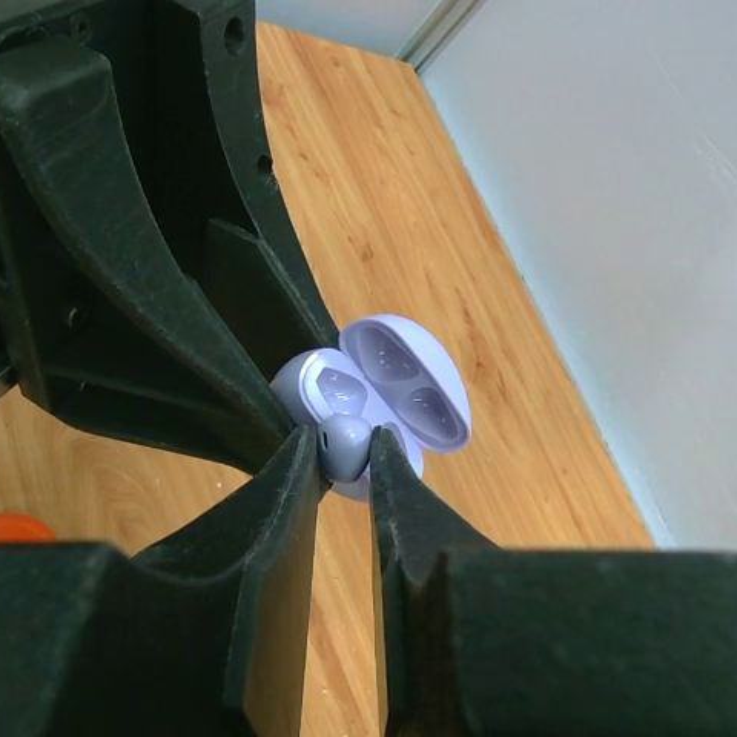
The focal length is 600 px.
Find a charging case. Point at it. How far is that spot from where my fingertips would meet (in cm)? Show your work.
Where the fingertips would meet: pixel (344, 443), depth ≈ 14.9 cm
Charging case: pixel (393, 376), depth ≈ 16.0 cm
Forward = object depth − fingertip depth = 16.0 − 14.9 = 1.1 cm
Right of the fingertips ≈ 1.3 cm
Down from the fingertips ≈ -1.6 cm
Total distance = √(forward² + right² + down²) = √(1.1² + 1.3² + (-1.6)²) = 2.3 cm
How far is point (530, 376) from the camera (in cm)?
65.7
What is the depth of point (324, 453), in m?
0.138
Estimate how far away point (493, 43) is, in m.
0.749
